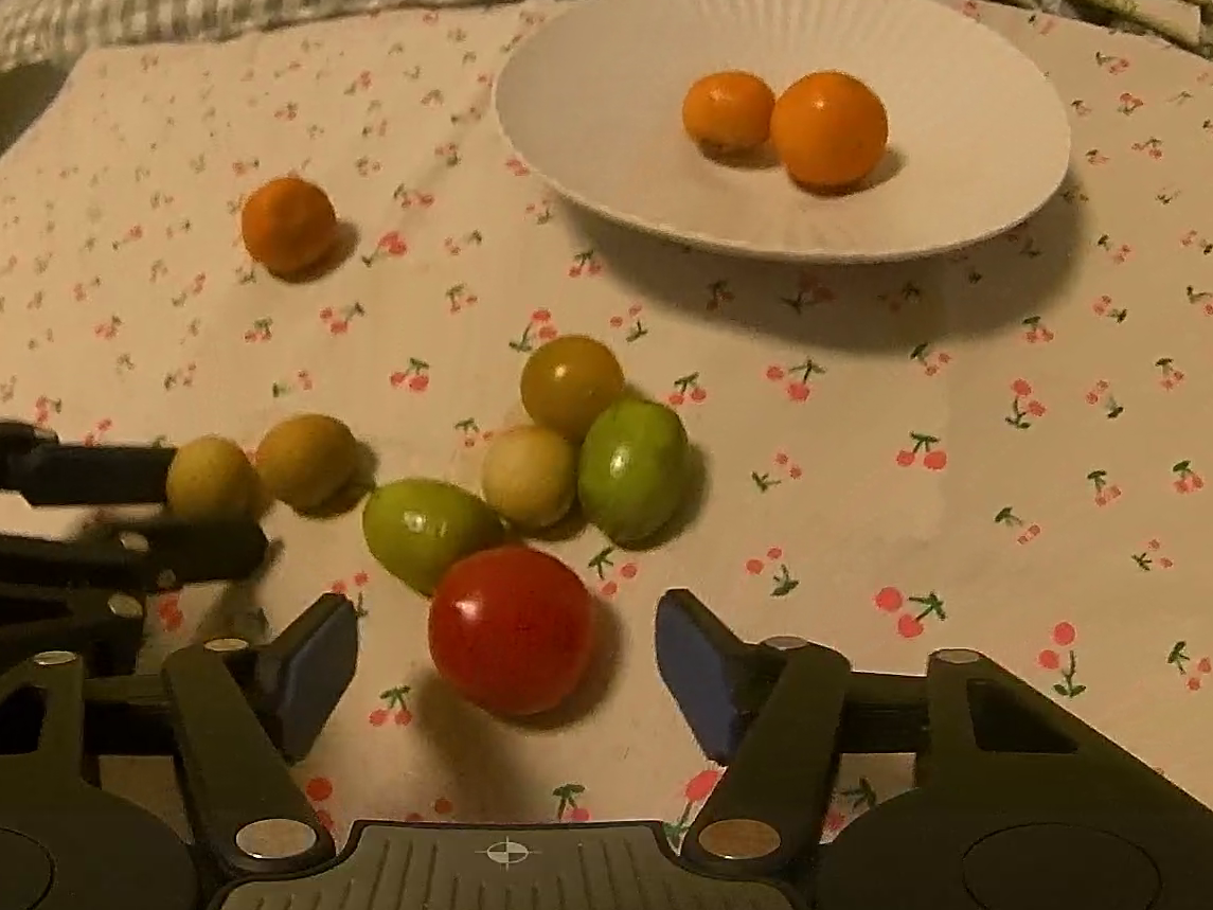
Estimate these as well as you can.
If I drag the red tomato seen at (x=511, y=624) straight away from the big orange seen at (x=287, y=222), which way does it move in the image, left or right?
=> Right.
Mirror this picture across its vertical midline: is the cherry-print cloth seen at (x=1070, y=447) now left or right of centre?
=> Left.
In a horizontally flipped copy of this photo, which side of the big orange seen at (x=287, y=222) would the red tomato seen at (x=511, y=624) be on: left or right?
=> Left.
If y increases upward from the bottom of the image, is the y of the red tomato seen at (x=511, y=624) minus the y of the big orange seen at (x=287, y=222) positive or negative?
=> Negative.
